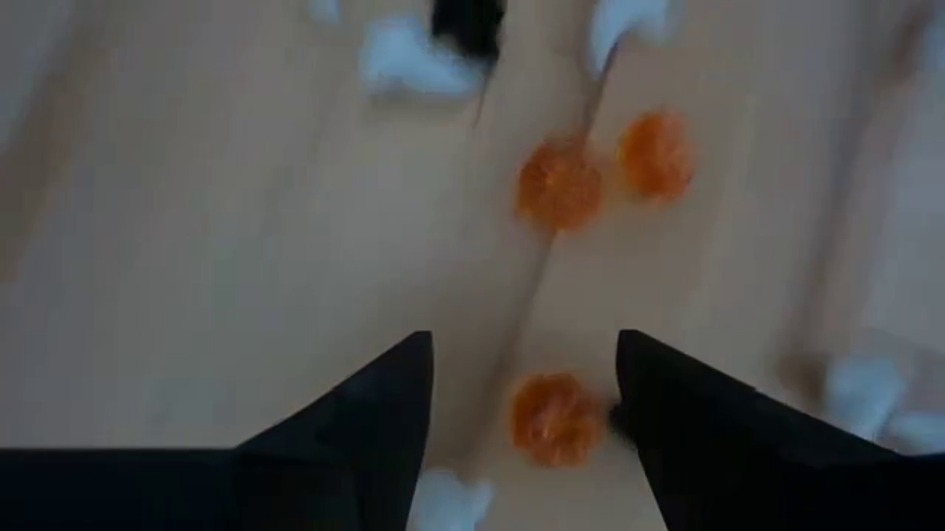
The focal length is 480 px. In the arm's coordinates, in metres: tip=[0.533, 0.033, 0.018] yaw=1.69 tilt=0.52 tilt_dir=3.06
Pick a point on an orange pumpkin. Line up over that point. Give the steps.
Orange pumpkin: at (555, 427)
Where the gripper would land: (507, 347)
Gap right in the image: about 0.012 m
Gap up in the image: about -0.021 m
Image right, in the arm's axes = (cos(yaw), sin(yaw)) = (cos(1.69), sin(1.69)) = (-0.119, 0.993)
Image up, in the arm's axes = (-sin(yaw), cos(yaw)) = (-0.993, -0.119)
Move = gap right * image right + gap up * image up = 0.012 * (-0.119, 0.993) + (-0.021) * (-0.993, -0.119) = (0.019, 0.014) m
Target = tip + move = (0.533, 0.033) + (0.019, 0.014) = (0.552, 0.047) m
Length of the move = sqrt(0.019^2 + 0.014^2) = 0.024 m
Lined up to begin with (within 0.02 m)? 0.024 >= 0.02, so no
